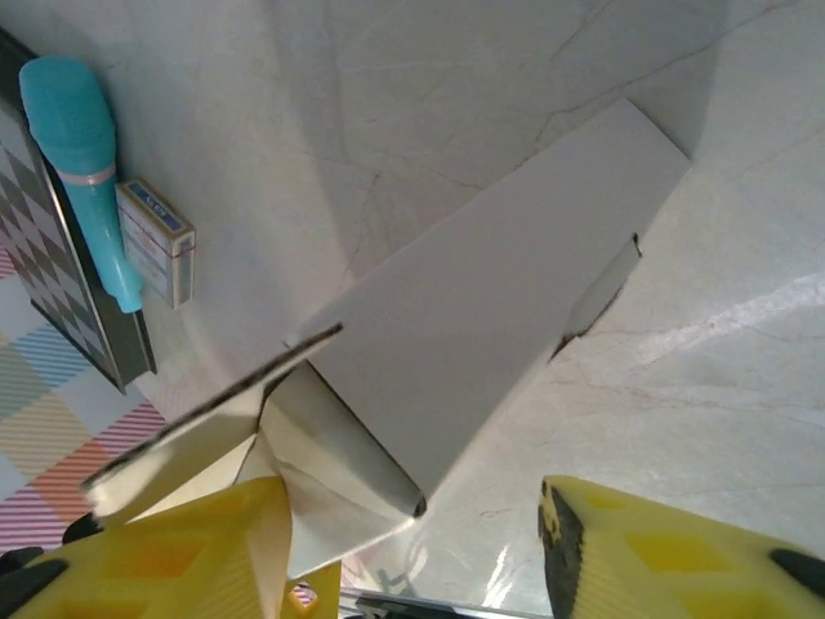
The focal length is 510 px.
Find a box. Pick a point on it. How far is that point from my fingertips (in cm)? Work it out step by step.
Where the fingertips would meet: pixel (414, 502), depth ≈ 9.3 cm
Box: pixel (159, 239), depth ≈ 34.3 cm
Ahead = object depth − fingertip depth = 34.3 − 9.3 = 25.0 cm
Right of the fingertips ≈ -17.0 cm
Down from the fingertips ≈ -8.4 cm
Distance = √(ahead² + right² + down²) = √(25.0² + (-17.0)² + (-8.4)²) = 31.4 cm
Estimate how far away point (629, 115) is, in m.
0.141
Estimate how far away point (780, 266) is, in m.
0.144
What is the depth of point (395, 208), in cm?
22.3
